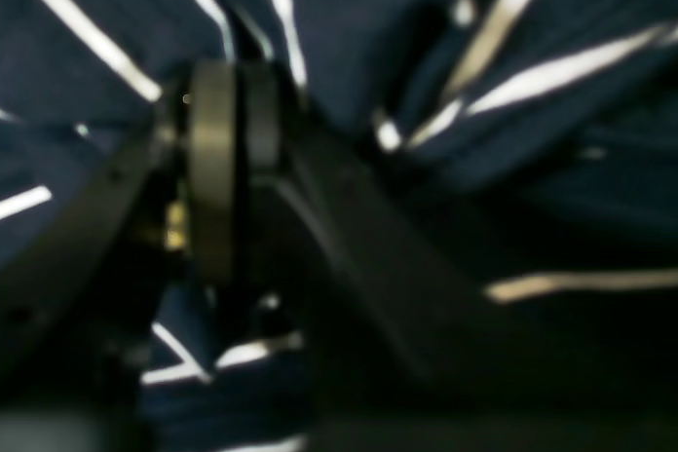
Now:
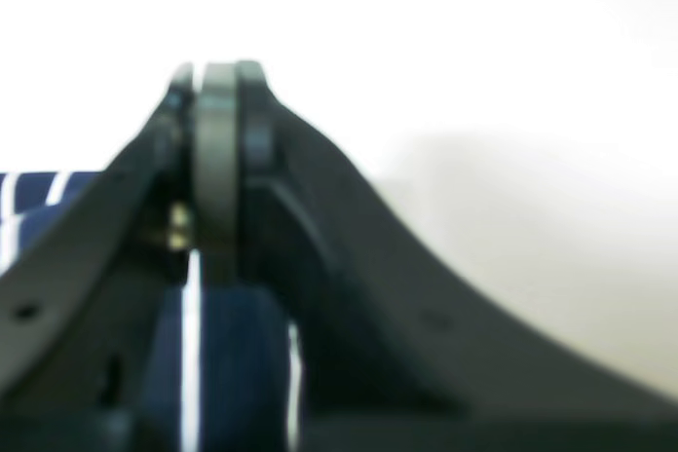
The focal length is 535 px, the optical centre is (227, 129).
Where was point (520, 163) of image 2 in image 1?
out of view
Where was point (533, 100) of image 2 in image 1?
out of view
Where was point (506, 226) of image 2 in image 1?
out of view
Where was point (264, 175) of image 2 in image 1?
on the gripper
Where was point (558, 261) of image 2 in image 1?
out of view
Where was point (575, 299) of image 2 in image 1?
out of view
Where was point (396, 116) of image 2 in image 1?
out of view
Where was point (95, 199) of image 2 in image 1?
on the gripper
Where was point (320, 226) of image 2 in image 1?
on the gripper
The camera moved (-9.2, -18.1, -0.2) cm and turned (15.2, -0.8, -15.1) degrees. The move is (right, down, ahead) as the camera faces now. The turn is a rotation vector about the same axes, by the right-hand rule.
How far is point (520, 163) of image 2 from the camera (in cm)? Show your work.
Same point in image 1: out of view, so can't triangulate
Depth by eye: about 17.1 cm
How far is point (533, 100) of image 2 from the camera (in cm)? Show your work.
Same point in image 1: out of view, so can't triangulate
Depth by eye: about 17.5 cm
